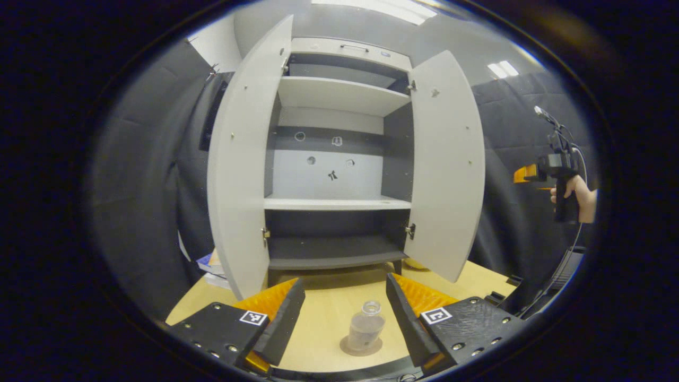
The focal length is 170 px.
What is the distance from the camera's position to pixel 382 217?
28.70 inches

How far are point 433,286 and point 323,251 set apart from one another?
44.1 cm

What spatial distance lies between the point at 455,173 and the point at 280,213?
2.096ft

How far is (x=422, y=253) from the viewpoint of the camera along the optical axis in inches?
18.01

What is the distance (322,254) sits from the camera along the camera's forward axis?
1.742 feet

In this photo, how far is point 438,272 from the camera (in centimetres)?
37.3

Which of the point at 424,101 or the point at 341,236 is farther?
the point at 341,236

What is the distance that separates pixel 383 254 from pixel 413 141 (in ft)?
1.538

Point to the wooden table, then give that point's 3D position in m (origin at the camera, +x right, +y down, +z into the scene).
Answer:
(329, 318), at (-0.030, 0.390, 0.346)

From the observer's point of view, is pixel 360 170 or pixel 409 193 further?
pixel 360 170

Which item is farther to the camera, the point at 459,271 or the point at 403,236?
the point at 403,236

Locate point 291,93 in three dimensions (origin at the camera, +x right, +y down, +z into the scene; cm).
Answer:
(-18.8, -44.4, 53.1)

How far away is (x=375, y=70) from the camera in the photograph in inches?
21.45

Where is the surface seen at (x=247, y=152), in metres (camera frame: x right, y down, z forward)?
(-0.173, -0.089, 0.277)

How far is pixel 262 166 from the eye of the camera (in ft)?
1.337

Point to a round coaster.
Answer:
[375,347]

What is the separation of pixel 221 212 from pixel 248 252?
135 millimetres

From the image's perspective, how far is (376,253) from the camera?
550mm

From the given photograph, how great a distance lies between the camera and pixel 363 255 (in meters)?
0.535
